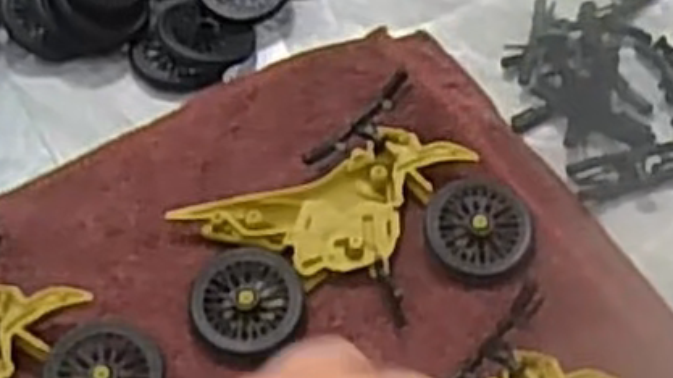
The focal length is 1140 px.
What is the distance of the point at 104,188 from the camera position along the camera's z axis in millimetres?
412

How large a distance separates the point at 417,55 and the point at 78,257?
0.500ft

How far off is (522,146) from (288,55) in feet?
0.329

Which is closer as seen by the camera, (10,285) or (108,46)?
(10,285)

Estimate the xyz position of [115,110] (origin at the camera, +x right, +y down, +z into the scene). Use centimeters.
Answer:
(-8.5, -3.0, 43.9)

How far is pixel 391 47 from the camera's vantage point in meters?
0.448

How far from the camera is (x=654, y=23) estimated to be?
0.463 metres

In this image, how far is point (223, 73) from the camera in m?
0.445

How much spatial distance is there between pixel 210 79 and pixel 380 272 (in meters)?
0.109

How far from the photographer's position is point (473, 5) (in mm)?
472

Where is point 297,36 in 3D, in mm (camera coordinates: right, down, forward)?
(-16, -62, 460)

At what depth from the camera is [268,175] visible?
417 millimetres

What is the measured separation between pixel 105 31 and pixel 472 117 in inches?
5.61

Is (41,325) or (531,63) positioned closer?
(41,325)

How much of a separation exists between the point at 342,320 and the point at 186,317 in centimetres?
5.2

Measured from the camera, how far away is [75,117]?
17.26 inches

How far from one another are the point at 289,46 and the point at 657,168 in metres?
0.152

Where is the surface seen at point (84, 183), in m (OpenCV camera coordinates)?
(-0.091, -0.002, 0.414)

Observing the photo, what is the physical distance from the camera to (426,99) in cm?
42.5

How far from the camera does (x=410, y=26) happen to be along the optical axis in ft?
1.530
